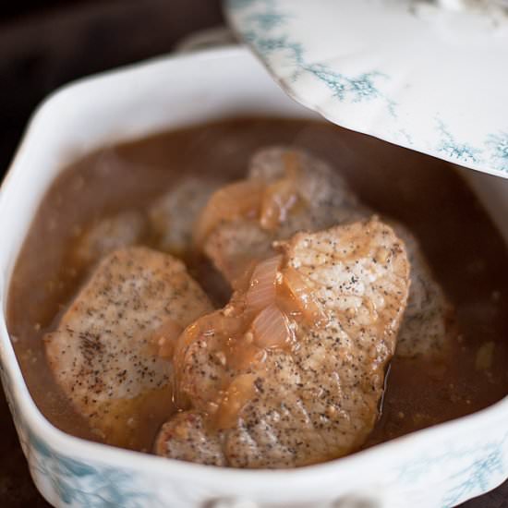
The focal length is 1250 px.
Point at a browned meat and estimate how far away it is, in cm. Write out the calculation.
Location: (294, 354)
Opposite edges: (196, 461), (397, 239)
Span in the image = √((397 − 196)² + (461 − 239)²) = 299 px
Physical span ≈ 11.0 cm
Depth = focal length × physical span / span in the image = 1250 × 11.0 / 299 = 46.0 cm
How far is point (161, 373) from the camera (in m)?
0.476
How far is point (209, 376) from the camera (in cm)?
45.4
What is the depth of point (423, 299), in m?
0.506
